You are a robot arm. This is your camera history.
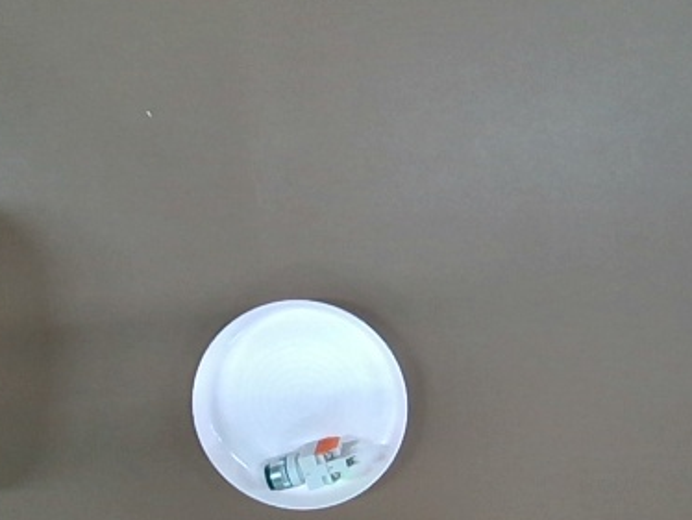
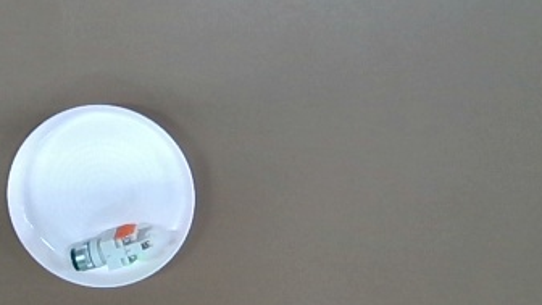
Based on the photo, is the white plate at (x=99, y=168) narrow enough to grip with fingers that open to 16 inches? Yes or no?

yes

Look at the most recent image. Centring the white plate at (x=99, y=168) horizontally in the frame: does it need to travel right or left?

right

